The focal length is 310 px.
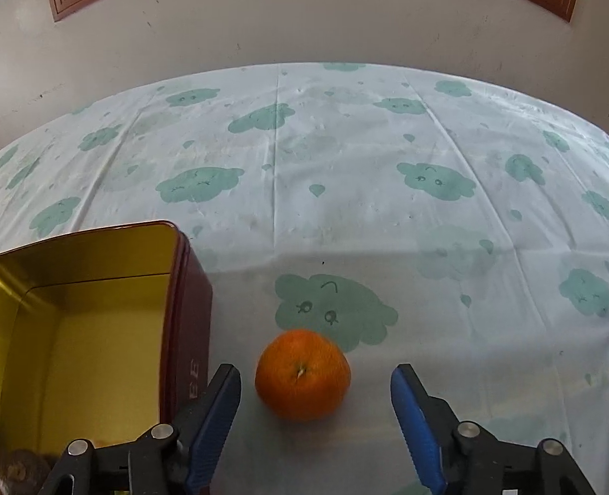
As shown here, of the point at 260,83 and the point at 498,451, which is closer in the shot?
the point at 498,451

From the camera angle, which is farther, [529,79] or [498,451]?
[529,79]

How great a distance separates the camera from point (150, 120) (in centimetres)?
30.4

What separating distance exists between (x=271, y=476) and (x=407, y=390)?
3.06 inches

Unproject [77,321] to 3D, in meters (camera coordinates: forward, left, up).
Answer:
(0.157, 0.149, -0.042)

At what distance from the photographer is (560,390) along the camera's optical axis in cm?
12.4

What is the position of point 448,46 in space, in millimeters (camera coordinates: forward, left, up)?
(673, -394, 595)

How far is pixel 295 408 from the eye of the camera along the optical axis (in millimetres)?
110

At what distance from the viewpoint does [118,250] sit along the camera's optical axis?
0.493 ft

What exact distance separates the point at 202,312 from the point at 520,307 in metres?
0.19

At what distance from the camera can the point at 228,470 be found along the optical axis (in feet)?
0.37

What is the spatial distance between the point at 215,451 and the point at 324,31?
0.90 metres

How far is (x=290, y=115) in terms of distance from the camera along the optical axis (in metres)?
0.29

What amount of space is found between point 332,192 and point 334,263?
0.201 feet

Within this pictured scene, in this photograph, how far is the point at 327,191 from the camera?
0.714 feet

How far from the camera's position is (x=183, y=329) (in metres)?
0.12

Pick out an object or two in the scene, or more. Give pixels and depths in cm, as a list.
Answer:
- mandarin orange (302,381): 11.0 cm
- open tin (69,261): 15.1 cm

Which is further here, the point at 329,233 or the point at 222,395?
the point at 329,233
